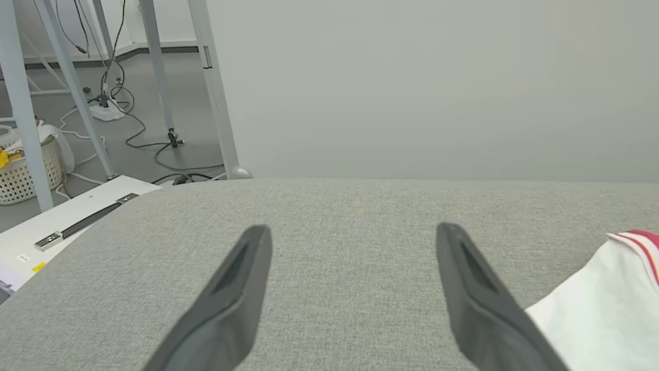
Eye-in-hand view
### Give a pixel on the basket, and its distance along the optical axis in centimetres.
(8,173), 103.4 centimetres

